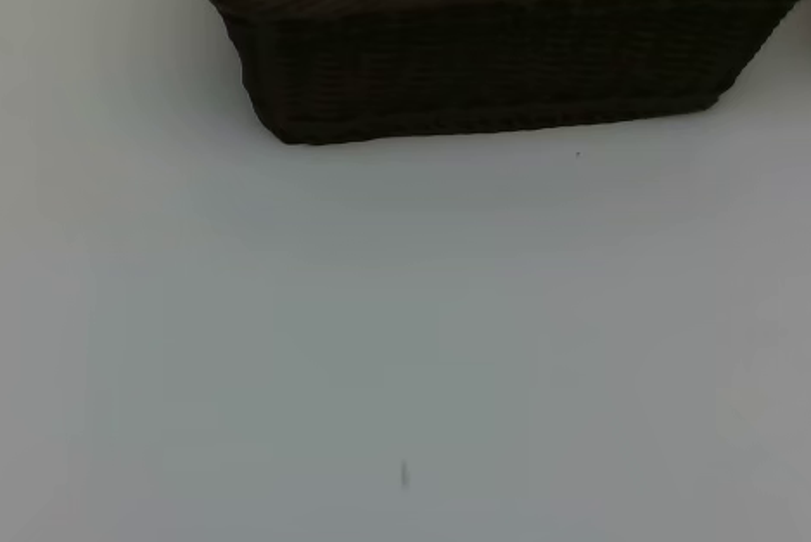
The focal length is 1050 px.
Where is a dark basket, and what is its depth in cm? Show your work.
Position in the image: (481, 68)
Opposite edges: (234, 45), (761, 45)
Size in the image = 761 - 234 = 527 px
Physical size ≈ 24.1 cm
Distance = focal length × physical size / size in the image = 1050 × 24.1 / 527 = 48.0 cm
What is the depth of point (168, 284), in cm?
47.6
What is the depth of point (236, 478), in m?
0.42
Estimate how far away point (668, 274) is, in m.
0.48
